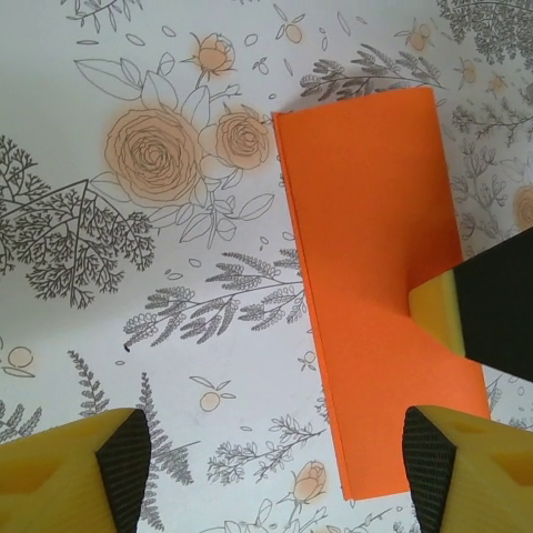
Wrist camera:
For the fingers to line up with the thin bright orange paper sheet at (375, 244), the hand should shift 5cm to the right.
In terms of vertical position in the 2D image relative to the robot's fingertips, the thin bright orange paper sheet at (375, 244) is further up.
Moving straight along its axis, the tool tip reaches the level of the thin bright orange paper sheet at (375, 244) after 12cm.
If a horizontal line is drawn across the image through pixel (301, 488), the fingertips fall above it.
